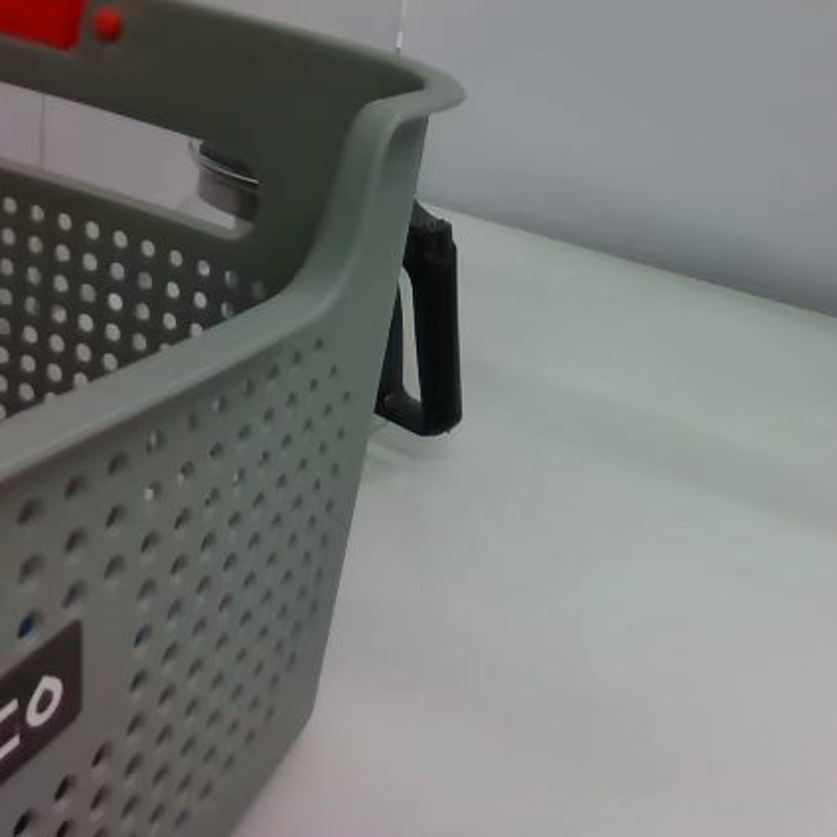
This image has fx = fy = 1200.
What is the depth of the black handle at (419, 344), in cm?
50.3
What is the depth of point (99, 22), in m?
0.347
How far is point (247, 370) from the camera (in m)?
0.235
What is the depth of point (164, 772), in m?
0.252
